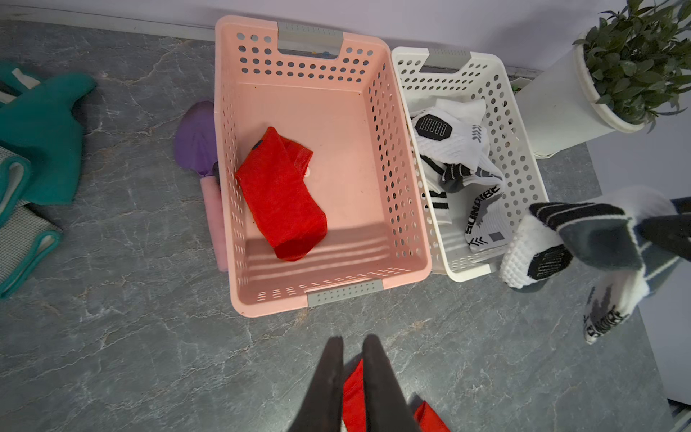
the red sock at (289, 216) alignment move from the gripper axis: left: 7.4 cm / down: 5.3 cm
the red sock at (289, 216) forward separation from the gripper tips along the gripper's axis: 20.6 cm
